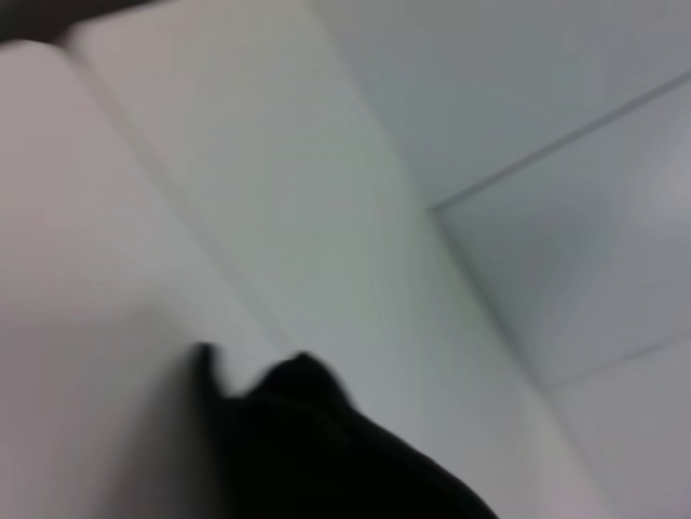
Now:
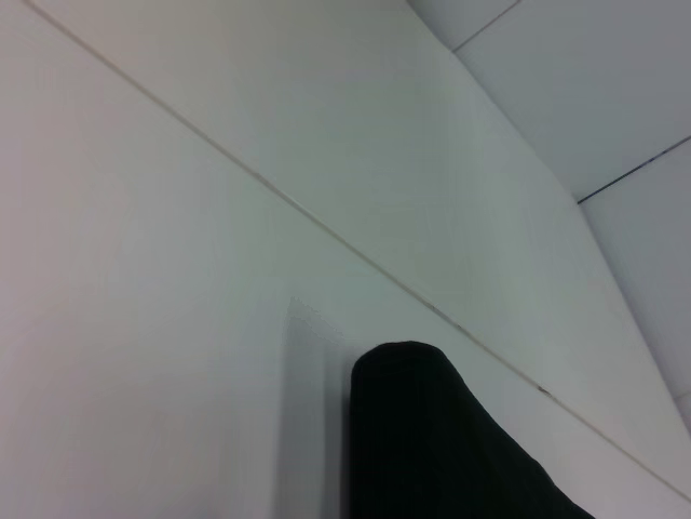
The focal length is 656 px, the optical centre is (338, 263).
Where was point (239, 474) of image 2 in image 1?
out of view
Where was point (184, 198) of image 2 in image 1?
out of view
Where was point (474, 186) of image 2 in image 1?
out of view
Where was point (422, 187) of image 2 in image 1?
out of view
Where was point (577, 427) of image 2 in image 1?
out of view
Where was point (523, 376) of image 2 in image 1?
out of view
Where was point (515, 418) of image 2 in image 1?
out of view
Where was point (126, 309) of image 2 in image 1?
out of view
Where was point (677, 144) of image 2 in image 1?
out of view
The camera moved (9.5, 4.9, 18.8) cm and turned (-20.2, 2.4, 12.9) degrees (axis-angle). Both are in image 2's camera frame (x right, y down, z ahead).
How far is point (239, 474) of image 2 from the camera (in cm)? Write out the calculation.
In image 1: out of view, so can't triangulate
Estimated depth ~ 20.7 cm
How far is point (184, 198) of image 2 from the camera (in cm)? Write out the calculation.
In image 1: out of view, so can't triangulate
Estimated depth ~ 26.2 cm
